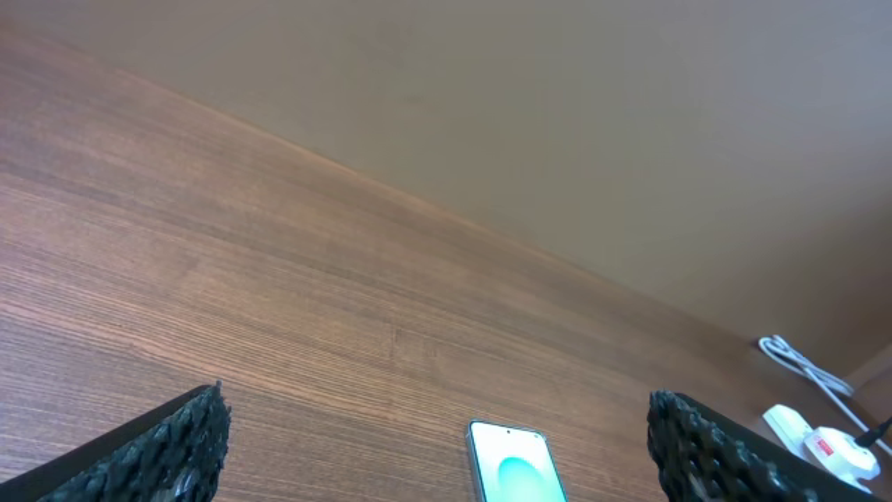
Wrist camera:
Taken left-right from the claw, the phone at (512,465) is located 4.6 centimetres to the right.
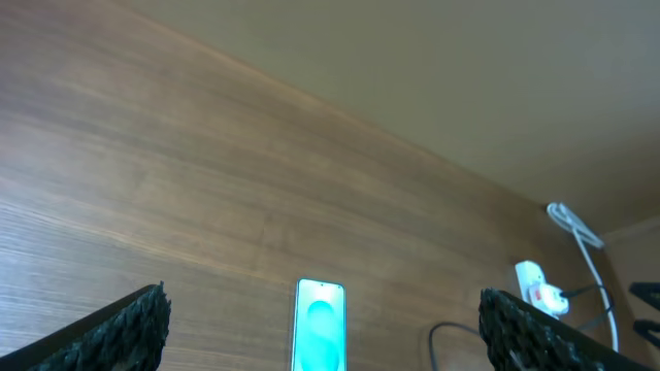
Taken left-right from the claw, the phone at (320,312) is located 1.3 centimetres to the left.
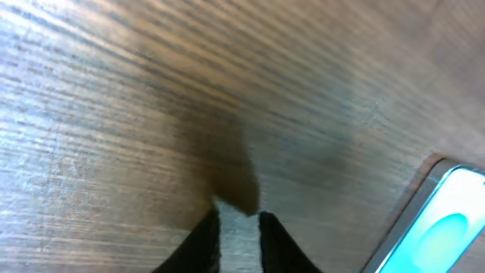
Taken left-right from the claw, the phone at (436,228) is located 11.2 centimetres to the right.
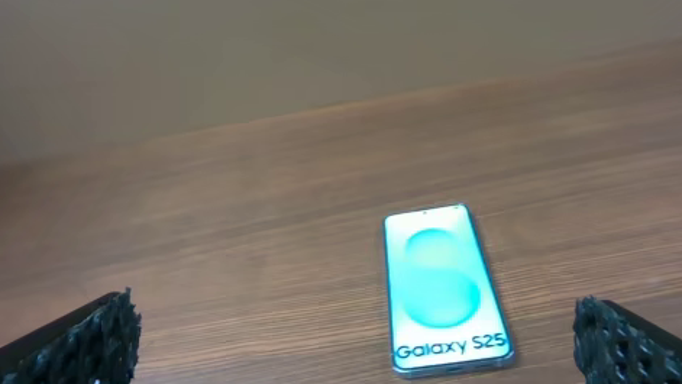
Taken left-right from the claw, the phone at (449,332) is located 5.1 centimetres to the right.
